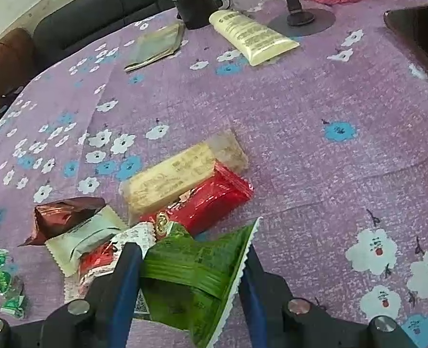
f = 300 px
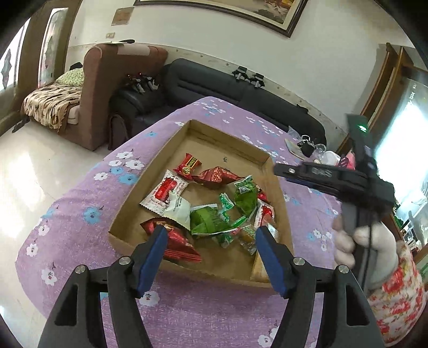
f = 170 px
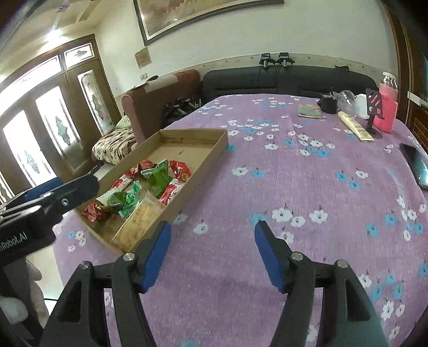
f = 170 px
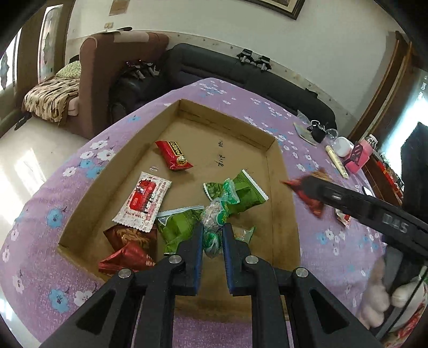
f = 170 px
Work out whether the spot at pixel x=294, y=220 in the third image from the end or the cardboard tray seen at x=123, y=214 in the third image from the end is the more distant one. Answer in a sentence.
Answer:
That's the spot at pixel x=294, y=220 in the third image from the end.
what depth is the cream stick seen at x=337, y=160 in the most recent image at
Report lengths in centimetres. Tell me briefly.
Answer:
Around 44.7 cm.
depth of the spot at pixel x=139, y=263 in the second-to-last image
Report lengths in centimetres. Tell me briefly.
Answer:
About 6.9 cm from the camera.
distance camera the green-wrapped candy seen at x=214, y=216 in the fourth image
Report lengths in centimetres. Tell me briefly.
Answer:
Maybe 12.0 cm.
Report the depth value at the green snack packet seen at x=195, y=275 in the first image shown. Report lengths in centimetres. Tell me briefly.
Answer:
Estimated at 10.3 cm.
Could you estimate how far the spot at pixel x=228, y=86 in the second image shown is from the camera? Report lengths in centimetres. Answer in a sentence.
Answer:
The camera is 133.3 cm from the spot at pixel x=228, y=86 in the second image shown.
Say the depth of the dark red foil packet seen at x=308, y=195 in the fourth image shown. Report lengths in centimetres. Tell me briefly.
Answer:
Somewhere near 13.1 cm.
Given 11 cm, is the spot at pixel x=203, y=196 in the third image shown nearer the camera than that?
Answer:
No.
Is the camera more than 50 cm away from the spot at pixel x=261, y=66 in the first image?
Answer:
No.
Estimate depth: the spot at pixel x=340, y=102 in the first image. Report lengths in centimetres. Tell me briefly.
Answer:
Around 19.2 cm.
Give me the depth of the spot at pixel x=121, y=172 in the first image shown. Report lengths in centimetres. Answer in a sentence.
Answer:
The camera is 23.4 cm from the spot at pixel x=121, y=172 in the first image shown.
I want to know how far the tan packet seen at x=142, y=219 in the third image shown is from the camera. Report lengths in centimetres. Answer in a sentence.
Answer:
It's roughly 20.0 cm from the lens.
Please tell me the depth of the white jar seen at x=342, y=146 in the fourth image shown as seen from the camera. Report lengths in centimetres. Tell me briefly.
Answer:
49.8 cm.
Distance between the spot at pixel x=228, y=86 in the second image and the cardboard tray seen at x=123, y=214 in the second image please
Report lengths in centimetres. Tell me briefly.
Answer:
Close to 153.2 cm.
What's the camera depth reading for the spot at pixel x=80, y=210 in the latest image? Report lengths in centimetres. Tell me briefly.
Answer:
Maybe 10.3 cm.
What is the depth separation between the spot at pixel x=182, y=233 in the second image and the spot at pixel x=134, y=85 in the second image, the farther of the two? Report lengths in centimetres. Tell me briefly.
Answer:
Estimated 84.6 cm.
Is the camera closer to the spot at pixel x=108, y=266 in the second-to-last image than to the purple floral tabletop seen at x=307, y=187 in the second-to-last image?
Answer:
Yes.
